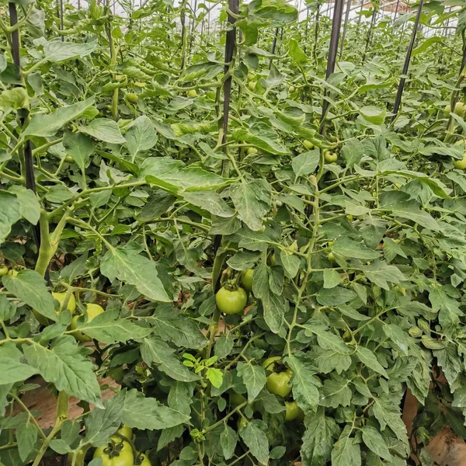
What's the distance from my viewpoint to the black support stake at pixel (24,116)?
1.67 m
